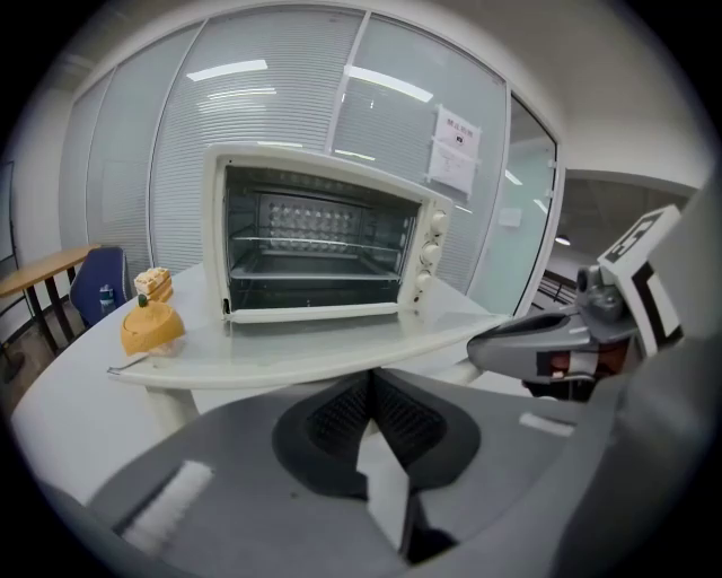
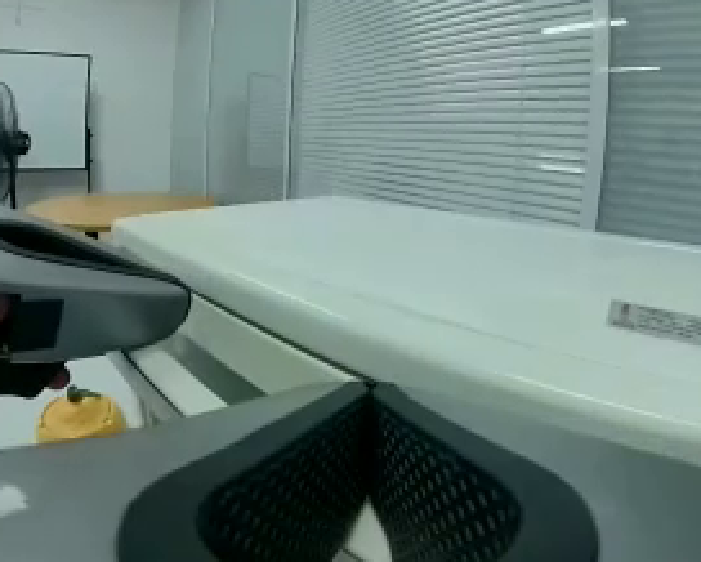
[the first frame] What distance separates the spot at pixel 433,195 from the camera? approximately 27.6 cm
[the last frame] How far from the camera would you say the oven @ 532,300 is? approximately 14.9 cm
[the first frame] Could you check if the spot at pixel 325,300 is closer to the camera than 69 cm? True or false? true
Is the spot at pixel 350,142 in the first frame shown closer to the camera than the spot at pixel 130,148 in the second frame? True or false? true
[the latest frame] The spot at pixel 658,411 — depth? approximately 9.5 cm
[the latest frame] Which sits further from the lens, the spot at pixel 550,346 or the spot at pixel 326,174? the spot at pixel 326,174
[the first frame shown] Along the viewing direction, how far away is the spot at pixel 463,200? approximately 86.9 cm
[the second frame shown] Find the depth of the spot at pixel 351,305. approximately 14.8 cm
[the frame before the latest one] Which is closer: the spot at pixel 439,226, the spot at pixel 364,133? the spot at pixel 439,226
